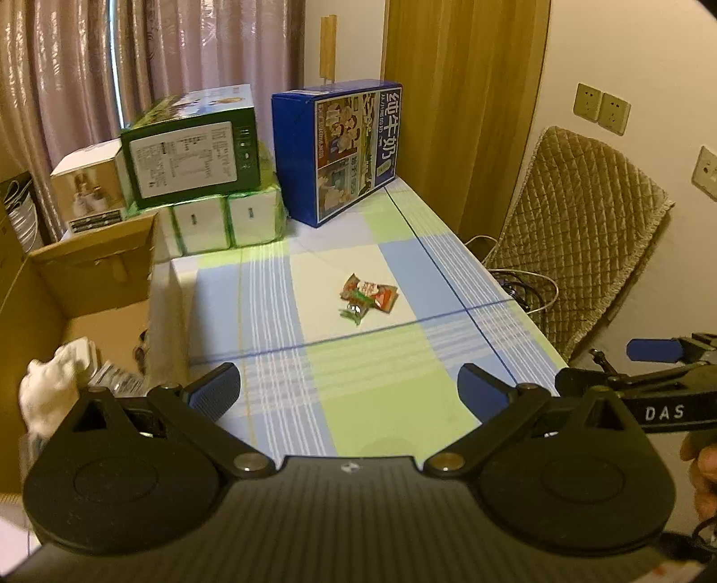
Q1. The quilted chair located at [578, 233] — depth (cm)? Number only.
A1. 69.2

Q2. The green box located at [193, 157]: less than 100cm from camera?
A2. yes

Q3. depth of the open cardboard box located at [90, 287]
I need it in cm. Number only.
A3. 36.4

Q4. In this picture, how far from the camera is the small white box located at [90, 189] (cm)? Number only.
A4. 39.8

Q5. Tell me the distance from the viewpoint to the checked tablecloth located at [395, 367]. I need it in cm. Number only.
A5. 37.0

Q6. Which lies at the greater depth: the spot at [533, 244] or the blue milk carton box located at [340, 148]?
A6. spot at [533, 244]

